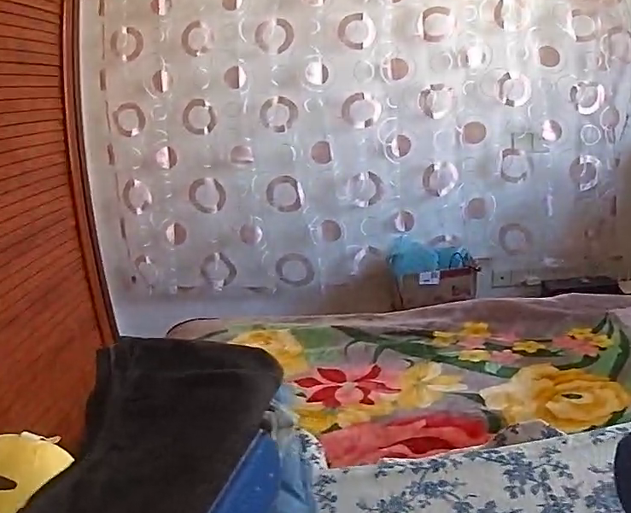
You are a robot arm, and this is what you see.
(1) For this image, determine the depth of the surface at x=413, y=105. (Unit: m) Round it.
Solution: Approx. 2.0 metres
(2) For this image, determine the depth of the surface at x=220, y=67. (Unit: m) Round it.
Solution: Approx. 2.0 metres
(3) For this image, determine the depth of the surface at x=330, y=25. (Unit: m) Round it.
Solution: Approx. 1.9 metres
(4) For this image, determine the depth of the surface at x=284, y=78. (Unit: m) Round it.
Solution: Approx. 2.0 metres
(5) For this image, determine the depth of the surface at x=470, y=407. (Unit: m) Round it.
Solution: Approx. 1.0 metres
